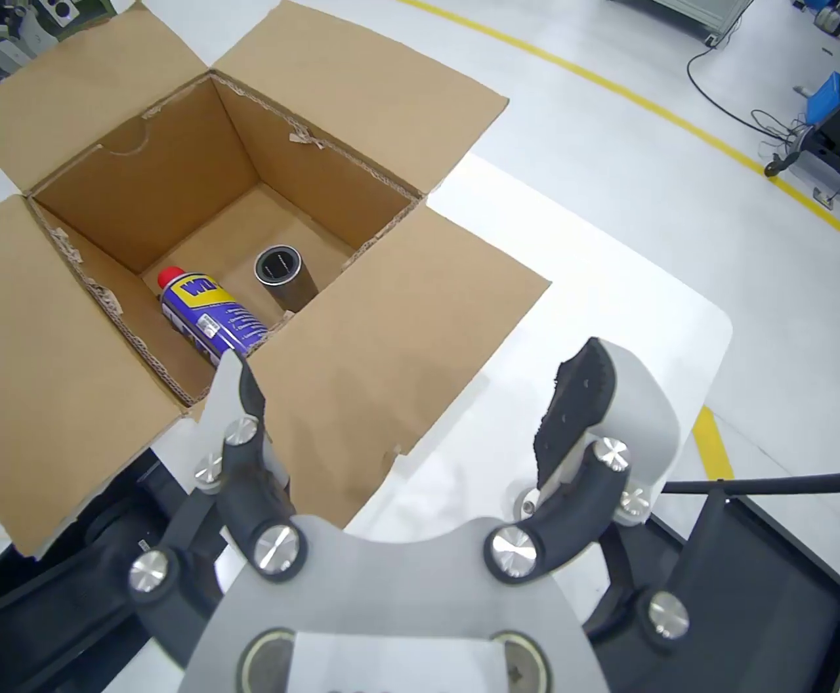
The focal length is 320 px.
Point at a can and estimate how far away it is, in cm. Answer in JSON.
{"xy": [199, 309], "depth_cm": 31.9}
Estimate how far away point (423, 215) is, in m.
0.248
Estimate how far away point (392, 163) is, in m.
0.263
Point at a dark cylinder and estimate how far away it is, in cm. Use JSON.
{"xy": [281, 270], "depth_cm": 34.8}
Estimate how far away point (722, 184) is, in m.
1.350
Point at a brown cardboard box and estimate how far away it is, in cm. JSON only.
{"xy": [316, 138], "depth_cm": 29.1}
